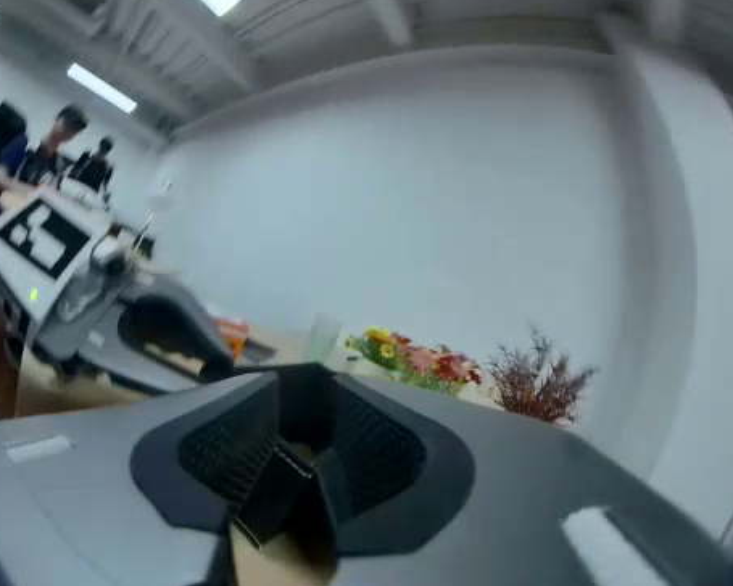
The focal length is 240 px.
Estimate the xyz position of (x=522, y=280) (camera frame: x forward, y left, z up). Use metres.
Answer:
(0.922, -0.618, 0.032)

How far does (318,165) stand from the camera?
4.492 ft

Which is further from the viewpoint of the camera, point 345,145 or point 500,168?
point 345,145

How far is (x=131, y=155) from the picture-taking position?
6.961 ft

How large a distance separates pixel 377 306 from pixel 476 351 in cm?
45.0

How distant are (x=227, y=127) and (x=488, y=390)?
2.944 meters

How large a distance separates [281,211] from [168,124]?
10.911ft

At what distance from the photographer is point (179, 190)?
206.9 cm

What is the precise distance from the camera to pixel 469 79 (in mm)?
1084

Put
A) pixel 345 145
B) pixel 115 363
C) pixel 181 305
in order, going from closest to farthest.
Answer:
1. pixel 115 363
2. pixel 181 305
3. pixel 345 145

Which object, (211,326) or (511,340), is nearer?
(211,326)

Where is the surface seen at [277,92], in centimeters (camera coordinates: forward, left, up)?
(165.7, 73.3, 182.8)

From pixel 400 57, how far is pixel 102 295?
192.6 centimetres

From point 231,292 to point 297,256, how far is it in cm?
58.2

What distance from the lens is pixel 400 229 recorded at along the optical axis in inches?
44.88

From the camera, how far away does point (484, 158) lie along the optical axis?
102.9cm

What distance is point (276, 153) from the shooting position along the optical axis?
60.34 inches

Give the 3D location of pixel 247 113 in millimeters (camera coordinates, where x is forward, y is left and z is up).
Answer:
(1813, 1124, 1789)

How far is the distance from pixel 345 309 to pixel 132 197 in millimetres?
3677

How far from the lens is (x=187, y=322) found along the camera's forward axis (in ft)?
0.549

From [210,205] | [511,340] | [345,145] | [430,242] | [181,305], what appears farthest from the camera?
[210,205]

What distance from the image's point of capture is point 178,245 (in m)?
1.870

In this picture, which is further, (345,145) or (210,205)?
(210,205)
